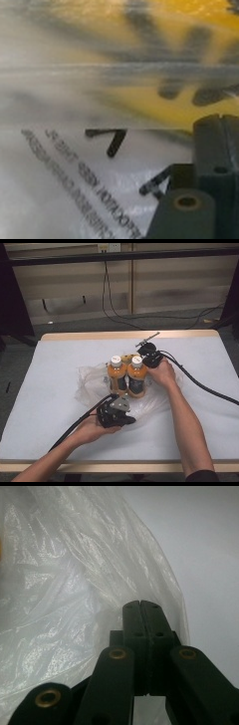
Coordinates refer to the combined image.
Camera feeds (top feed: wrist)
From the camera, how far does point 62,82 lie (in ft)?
0.369

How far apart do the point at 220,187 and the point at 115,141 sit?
0.137ft

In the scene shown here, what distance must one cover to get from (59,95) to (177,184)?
0.161ft

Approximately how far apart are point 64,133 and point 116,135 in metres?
0.016

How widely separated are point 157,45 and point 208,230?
0.206 ft

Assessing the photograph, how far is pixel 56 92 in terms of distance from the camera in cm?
11.3

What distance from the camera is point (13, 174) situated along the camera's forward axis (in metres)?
0.129

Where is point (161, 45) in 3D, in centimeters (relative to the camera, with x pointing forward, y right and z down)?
(10.7, 1.3, -2.2)

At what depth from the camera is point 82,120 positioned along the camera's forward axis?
0.114 meters

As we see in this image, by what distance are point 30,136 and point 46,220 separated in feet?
0.093

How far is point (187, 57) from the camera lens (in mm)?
106

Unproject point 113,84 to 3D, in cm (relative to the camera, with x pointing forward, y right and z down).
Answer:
(11.1, -0.1, -1.1)

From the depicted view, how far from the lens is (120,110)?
11.2 centimetres

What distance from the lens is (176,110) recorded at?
0.359 ft

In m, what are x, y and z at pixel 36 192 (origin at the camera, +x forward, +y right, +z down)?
(0.125, -0.026, 0.024)

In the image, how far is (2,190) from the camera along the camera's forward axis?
0.127m

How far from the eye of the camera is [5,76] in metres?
0.114
